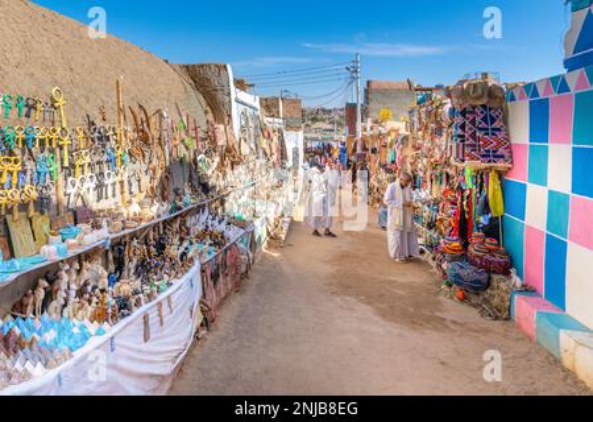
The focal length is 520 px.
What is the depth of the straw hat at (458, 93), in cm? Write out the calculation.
Edges: (459, 81), (459, 108)
Real span: about 36.4 cm
Span in pixels = 108 - 81 = 27 px
Distance from the camera = focal length * real span / span in pixels = 520 * 36.4 / 27 = 701.0 cm
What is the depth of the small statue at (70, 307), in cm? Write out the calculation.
Edges: (74, 299), (74, 318)
Real span: about 13.4 cm
Span in pixels = 318 - 299 = 19 px
Distance from the camera = focal length * real span / span in pixels = 520 * 13.4 / 19 = 366.7 cm
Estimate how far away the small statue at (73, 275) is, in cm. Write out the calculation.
Edges: (75, 261), (74, 289)
Real span: about 19.8 cm
Span in pixels = sqrt((75 - 74)^2 + (289 - 261)^2) = 28 px
Distance from the camera = focal length * real span / span in pixels = 520 * 19.8 / 28 = 367.7 cm
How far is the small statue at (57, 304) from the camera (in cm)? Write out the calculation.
Edges: (59, 290), (56, 317)
Real span: about 18.7 cm
Span in pixels = sqrt((59 - 56)^2 + (317 - 290)^2) = 27 px
Distance from the camera = focal length * real span / span in pixels = 520 * 18.7 / 27 = 360.1 cm
